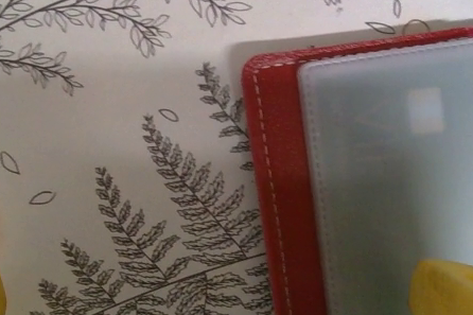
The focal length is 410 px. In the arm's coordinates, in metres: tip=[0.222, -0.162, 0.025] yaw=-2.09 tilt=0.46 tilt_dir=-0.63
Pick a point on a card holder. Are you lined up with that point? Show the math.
Card holder: pixel (305, 254)
Going straight down, the gripper lands at: (204, 262)
Error right in the picture ≈ 0.024 m
Error up in the picture ≈ 0.004 m
Picture right, in the arm's axes = (cos(yaw), sin(yaw)) = (cos(-2.09), sin(-2.09)) = (-0.496, -0.868)
Picture up, in the arm's axes = (-sin(yaw), cos(yaw)) = (0.868, -0.496)
Move = error right * picture right + error up * picture up = 0.024 * (-0.496, -0.868) + 0.004 * (0.868, -0.496) = (-0.008, -0.023) m
Goal = tip + move = (0.222, -0.162) + (-0.008, -0.023) = (0.214, -0.185) m
Length of the move = sqrt((-0.008)^2 + (-0.023)^2) = 0.024 m
Lined up (within 0.02 m)? 0.024 >= 0.02, so no
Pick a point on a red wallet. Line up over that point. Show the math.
Red wallet: pixel (270, 73)
Going straight down, the gripper lands at: (204, 262)
Error right in the picture ≈ 0.016 m
Error up in the picture ≈ 0.047 m
Picture right, in the arm's axes = (cos(yaw), sin(yaw)) = (cos(-2.09), sin(-2.09)) = (-0.496, -0.868)
Picture up, in the arm's axes = (-sin(yaw), cos(yaw)) = (0.868, -0.496)
Move = error right * picture right + error up * picture up = 0.016 * (-0.496, -0.868) + 0.047 * (0.868, -0.496) = (0.033, -0.037) m
Goal = tip + move = (0.222, -0.162) + (0.033, -0.037) = (0.255, -0.199) m
Length of the move = sqrt(0.033^2 + (-0.037)^2) = 0.050 m
Lined up to begin with (within 0.02 m)? 0.050 >= 0.02, so no
